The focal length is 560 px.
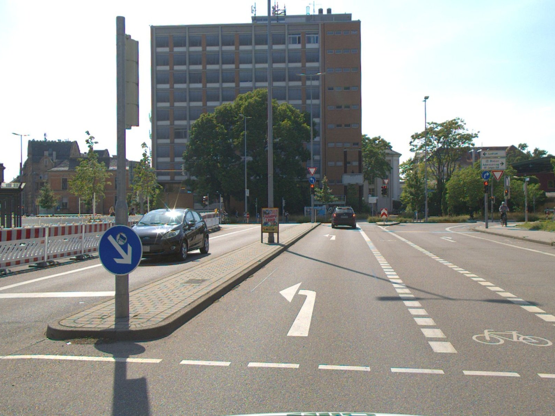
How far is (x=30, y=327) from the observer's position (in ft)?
24.1

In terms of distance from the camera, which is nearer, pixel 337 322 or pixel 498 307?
pixel 337 322

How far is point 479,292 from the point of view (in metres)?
10.1

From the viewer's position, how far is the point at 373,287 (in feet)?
34.6

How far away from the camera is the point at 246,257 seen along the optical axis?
15136 mm

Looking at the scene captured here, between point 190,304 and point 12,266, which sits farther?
point 12,266

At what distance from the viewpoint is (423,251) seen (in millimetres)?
19496

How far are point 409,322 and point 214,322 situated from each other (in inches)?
102

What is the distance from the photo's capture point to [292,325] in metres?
7.21

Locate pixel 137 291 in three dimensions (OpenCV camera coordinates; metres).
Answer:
(-2.27, 1.29, 9.18)

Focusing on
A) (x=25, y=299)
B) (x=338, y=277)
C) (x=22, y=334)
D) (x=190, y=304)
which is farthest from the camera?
(x=338, y=277)

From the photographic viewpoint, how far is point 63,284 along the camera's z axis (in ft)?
37.5

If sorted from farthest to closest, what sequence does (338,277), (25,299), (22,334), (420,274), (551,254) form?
(551,254)
(420,274)
(338,277)
(25,299)
(22,334)

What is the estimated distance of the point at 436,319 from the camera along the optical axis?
7.64 m

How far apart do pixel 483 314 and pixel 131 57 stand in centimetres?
588

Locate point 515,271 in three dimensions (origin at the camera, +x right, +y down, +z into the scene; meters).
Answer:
(5.85, 1.48, 13.51)

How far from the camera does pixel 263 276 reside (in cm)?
1222

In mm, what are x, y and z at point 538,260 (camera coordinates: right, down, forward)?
(7907, 1515, 16693)

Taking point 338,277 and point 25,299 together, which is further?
point 338,277

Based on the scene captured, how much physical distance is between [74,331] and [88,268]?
28.4ft

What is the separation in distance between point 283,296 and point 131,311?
3062mm

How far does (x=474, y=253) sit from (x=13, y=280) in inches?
553

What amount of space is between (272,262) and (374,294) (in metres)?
5.64
